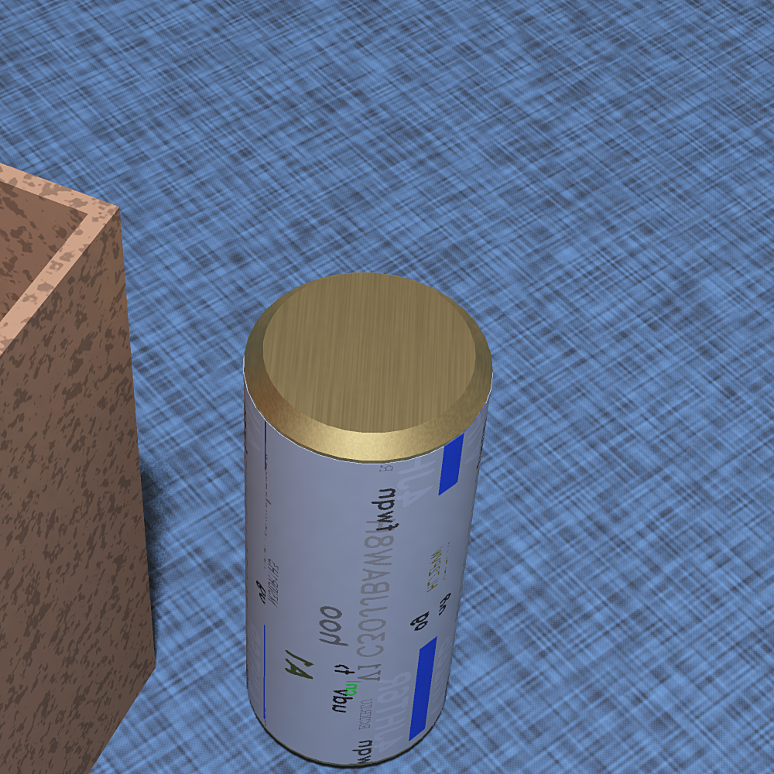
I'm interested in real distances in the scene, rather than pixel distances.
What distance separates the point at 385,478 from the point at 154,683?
138 mm

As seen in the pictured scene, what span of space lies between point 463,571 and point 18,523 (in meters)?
0.115

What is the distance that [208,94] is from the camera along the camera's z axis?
0.648m

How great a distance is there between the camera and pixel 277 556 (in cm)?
42.2

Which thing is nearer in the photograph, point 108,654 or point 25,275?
point 25,275

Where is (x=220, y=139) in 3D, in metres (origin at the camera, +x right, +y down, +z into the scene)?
(-0.056, -0.083, 0.634)

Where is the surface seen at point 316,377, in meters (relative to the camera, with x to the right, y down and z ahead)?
(-0.015, -0.002, 0.392)

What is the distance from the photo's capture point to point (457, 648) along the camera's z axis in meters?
0.509

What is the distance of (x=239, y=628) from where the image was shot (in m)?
0.509

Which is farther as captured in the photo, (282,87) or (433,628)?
(282,87)

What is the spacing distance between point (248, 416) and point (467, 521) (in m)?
0.059

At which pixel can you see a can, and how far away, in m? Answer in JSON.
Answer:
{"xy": [358, 509], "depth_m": 0.396}

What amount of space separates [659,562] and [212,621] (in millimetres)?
126

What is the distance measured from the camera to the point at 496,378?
1.876 ft

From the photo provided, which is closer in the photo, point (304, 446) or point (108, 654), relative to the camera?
point (304, 446)

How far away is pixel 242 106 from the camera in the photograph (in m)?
0.645

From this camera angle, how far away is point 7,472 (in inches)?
14.39

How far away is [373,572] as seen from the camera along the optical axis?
0.414 m
